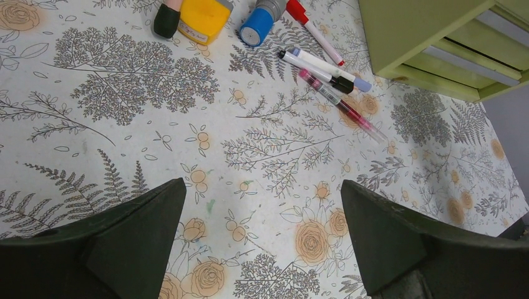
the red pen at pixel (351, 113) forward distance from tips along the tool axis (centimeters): 16.9
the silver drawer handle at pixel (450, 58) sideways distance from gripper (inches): 9.9 to the right
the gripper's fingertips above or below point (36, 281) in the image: above
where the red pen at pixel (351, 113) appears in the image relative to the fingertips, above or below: above
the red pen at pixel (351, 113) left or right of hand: right
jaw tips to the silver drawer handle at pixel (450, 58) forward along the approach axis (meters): 0.246
